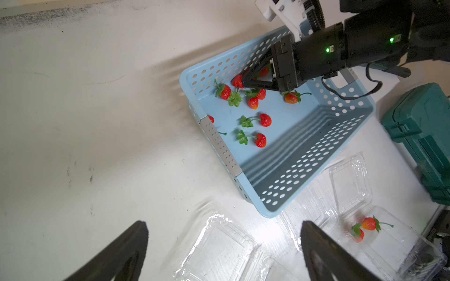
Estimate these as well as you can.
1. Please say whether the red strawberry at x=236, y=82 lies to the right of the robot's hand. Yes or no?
yes
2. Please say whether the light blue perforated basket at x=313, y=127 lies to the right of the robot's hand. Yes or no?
yes
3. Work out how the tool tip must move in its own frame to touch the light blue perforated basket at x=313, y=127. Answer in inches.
right 7.6, down 1.7, forward 10.0
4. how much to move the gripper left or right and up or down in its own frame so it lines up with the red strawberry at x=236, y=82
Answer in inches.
right 0.9, up 1.7
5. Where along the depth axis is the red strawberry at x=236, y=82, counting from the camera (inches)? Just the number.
11.9
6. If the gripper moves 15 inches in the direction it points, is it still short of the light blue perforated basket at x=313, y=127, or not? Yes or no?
no
